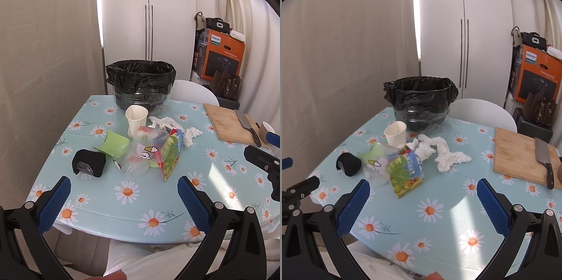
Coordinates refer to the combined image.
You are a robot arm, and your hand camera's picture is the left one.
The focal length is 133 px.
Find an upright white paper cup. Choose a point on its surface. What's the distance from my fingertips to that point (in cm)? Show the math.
Where the fingertips would meet: pixel (123, 174), depth: about 13.1 cm
Upright white paper cup: pixel (136, 120), depth: about 35.7 cm
Ahead = object depth - fingertip depth = 35.7 - 13.1 = 22.6 cm
Right of the fingertips: about 3.5 cm
Down from the fingertips: about -8.6 cm
Straight-line distance = sqrt(ahead^2 + right^2 + down^2) = sqrt(22.6^2 + 3.5^2 + (-8.6)^2) = 24.4 cm
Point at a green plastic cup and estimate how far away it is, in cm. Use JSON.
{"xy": [115, 144], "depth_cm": 38.3}
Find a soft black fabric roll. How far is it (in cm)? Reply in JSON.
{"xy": [89, 162], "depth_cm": 30.7}
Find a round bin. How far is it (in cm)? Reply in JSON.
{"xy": [141, 86], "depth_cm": 37.8}
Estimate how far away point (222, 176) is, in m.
0.31
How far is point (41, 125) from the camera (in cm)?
58.1
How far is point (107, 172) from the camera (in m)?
0.34
